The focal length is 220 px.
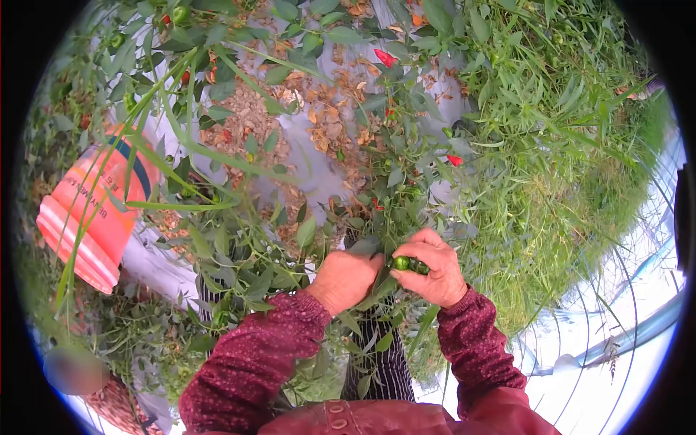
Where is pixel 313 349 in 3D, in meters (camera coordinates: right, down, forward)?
(-0.051, 0.174, 0.261)

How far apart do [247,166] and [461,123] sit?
568 millimetres

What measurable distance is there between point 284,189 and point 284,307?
0.402 meters

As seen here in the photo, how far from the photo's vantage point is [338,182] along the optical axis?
25.23 inches

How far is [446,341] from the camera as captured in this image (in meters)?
0.291

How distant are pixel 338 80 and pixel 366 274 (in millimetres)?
408

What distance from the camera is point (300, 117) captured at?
0.478 m

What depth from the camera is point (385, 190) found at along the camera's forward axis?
0.389 meters

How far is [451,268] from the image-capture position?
10.49 inches

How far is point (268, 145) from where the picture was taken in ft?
1.659

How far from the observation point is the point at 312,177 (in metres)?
0.608

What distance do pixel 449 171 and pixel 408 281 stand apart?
0.306 m

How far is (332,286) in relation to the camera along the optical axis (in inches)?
11.75

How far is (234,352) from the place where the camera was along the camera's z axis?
206 mm

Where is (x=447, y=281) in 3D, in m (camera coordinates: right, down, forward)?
(0.127, 0.081, 0.267)

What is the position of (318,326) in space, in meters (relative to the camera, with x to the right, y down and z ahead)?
(-0.042, 0.135, 0.259)
